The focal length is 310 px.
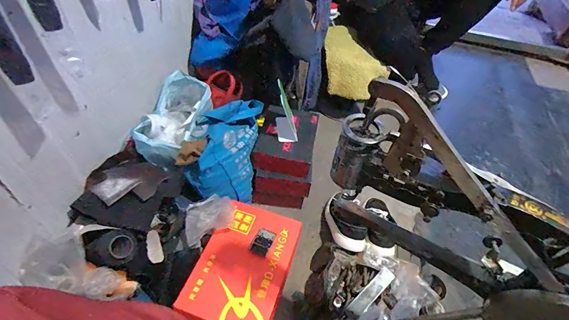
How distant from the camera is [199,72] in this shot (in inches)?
38.08

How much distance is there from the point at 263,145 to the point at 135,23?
43.3 centimetres

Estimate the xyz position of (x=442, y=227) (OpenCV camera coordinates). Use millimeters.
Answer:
(491, 208, 975)

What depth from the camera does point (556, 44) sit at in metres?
1.586

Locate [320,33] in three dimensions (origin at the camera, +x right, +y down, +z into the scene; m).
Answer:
(0.115, -0.410, 1.016)

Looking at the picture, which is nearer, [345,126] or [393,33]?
[345,126]

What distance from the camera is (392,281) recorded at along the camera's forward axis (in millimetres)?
765

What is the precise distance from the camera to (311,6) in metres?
0.911

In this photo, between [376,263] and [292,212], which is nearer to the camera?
[376,263]

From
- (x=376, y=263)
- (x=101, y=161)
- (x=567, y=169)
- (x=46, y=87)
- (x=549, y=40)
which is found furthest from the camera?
(x=549, y=40)

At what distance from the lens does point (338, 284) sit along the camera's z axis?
29.79 inches

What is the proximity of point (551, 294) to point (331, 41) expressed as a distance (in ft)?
3.044

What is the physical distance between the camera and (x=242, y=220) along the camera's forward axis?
0.812 metres

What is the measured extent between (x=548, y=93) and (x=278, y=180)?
142.7cm

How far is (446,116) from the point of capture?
4.252 ft

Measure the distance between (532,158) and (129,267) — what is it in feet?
4.715

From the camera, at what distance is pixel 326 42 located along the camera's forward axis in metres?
1.102

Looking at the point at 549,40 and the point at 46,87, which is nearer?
the point at 46,87

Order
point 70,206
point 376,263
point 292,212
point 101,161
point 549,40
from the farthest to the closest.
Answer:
point 549,40 → point 292,212 → point 376,263 → point 101,161 → point 70,206

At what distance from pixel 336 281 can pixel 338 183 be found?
0.388m

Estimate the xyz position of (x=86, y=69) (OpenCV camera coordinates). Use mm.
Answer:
(-373, -171, 591)

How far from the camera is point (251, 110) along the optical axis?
2.840 ft

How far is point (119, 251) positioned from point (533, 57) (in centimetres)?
205.8
